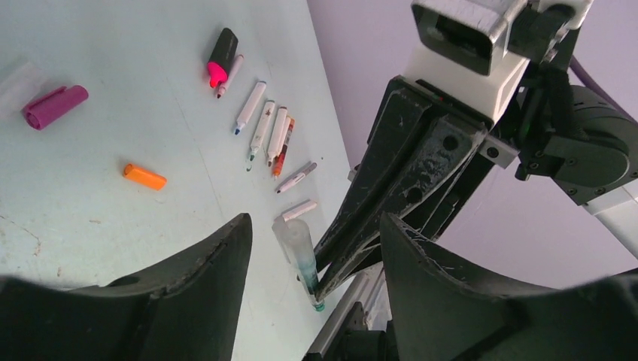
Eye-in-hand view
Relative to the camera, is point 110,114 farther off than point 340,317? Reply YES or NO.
NO.

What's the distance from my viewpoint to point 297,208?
Maybe 47.4 centimetres.

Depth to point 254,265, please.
That's 36.4 centimetres.

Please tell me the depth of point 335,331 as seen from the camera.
Estimated at 49.0 centimetres.

